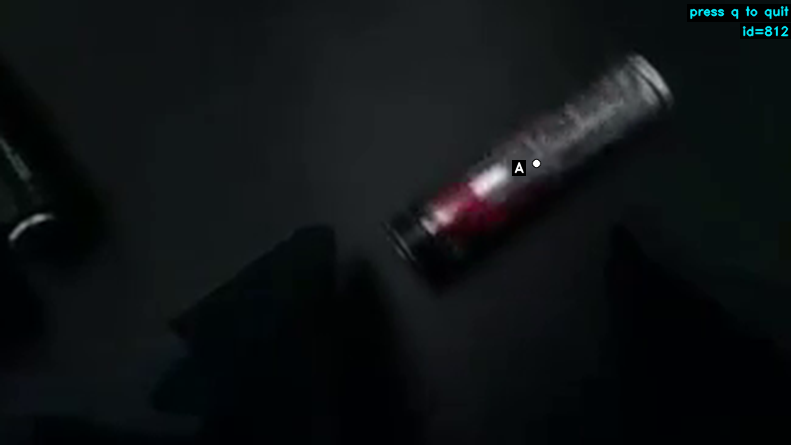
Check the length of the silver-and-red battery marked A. 4.4 centimeters
